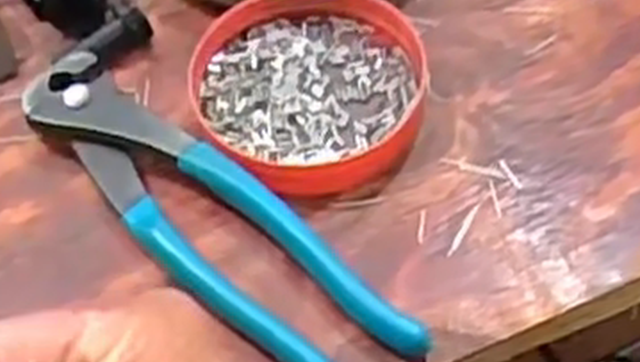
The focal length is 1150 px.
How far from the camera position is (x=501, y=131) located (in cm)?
39.5

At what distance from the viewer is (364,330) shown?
1.144ft

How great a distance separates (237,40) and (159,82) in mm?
33

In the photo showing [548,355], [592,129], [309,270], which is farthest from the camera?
[548,355]

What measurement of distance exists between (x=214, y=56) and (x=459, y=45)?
0.288ft

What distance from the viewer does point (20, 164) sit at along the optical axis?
39.9cm

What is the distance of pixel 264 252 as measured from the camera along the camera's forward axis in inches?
14.58

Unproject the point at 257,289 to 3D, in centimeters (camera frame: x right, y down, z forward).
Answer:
(-2.0, 3.4, 36.4)

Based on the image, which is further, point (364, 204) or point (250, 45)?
point (250, 45)

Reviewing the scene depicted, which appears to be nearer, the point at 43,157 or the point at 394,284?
the point at 394,284

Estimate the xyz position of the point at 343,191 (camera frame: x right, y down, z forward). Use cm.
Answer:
(0.8, 0.4, 38.1)

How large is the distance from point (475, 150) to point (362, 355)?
3.39 inches

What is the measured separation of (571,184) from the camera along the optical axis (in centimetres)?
38.3

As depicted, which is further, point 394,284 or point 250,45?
point 250,45

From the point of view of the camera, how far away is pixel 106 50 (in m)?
0.412

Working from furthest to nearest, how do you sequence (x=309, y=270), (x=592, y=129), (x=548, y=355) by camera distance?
(x=548, y=355)
(x=592, y=129)
(x=309, y=270)

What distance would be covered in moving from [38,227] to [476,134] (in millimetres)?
152

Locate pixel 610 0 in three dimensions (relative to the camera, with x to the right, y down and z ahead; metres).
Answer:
(0.106, -0.066, 0.426)

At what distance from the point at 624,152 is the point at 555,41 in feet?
0.170

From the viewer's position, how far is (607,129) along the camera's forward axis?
39.4 cm

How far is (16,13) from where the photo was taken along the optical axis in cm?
44.2

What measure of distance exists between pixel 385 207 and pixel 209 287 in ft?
0.216

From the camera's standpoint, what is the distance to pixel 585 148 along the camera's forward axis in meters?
0.391
